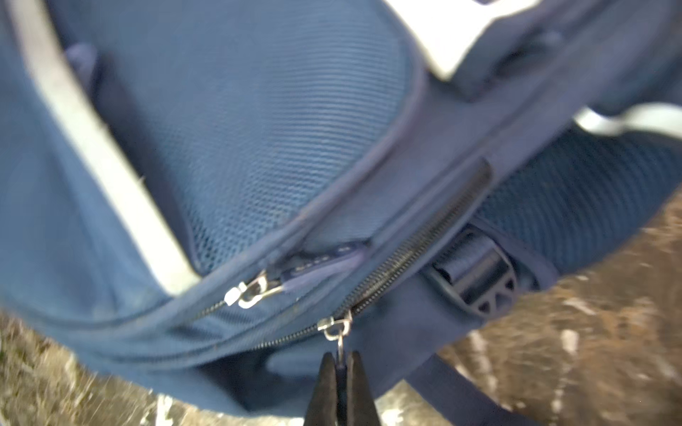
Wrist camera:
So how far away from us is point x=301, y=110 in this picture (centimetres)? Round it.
7 cm
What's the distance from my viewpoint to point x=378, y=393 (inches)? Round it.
4 in
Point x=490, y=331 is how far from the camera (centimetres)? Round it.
14 cm
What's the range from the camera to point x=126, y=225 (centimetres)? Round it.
7 cm
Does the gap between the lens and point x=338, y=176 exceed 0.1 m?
no
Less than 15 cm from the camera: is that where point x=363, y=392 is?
yes
